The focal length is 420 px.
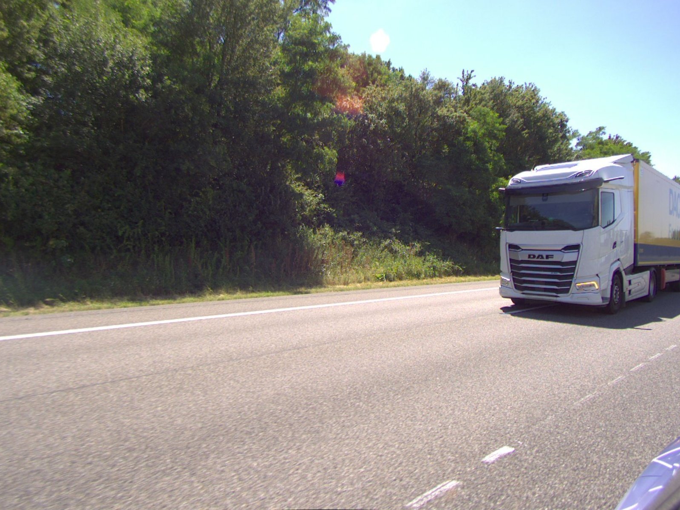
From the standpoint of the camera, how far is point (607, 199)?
388 inches

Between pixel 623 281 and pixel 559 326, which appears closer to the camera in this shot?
pixel 559 326

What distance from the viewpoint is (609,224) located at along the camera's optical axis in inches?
392

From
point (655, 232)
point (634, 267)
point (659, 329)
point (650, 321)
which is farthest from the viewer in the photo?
point (655, 232)

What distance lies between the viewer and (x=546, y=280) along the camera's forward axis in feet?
34.0

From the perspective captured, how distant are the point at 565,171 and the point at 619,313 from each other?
140 inches

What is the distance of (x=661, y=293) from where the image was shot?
14.4 m

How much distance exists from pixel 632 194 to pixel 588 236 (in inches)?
99.5

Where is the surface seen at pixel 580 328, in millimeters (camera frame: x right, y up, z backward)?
(4962, -1345, -7978)

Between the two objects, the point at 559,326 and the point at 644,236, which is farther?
the point at 644,236

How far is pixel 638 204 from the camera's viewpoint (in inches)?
447

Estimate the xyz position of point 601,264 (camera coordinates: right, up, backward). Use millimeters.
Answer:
(6504, -218, -9660)

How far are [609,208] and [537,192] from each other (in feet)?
5.67

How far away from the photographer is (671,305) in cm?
1138

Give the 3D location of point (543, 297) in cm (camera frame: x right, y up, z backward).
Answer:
(556, -102, -1045)

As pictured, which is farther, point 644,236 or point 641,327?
point 644,236

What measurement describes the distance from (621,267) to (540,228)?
7.20ft

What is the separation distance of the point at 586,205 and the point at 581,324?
4877 millimetres

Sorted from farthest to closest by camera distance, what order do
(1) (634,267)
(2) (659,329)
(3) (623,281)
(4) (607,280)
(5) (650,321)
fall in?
(1) (634,267) > (3) (623,281) > (4) (607,280) > (5) (650,321) > (2) (659,329)

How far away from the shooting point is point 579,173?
10062 millimetres

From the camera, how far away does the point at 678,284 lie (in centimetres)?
1651

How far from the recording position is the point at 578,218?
10002mm

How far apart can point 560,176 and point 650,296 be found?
5839 mm
